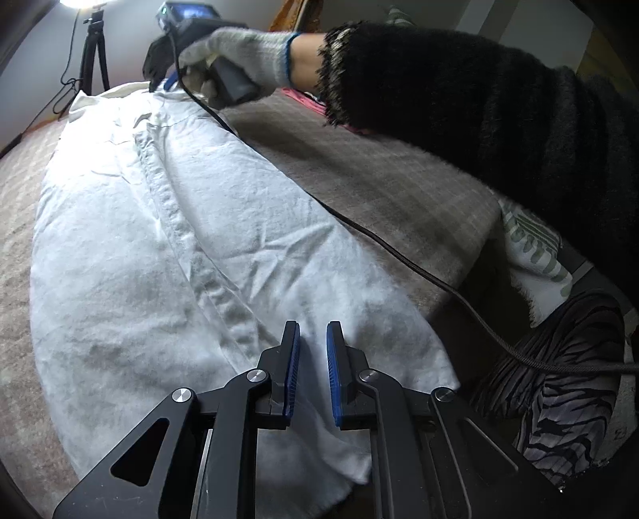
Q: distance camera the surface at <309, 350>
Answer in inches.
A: The depth is 4.5in.
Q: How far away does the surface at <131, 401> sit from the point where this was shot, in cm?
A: Approximately 6.8cm.
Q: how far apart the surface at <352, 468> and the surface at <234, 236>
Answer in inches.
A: Straight line: 5.5in.
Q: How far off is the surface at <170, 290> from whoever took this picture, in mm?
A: The surface at <170, 290> sits about 105mm away.
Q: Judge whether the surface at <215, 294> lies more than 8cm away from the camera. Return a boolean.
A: true
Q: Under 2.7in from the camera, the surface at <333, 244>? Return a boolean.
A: false
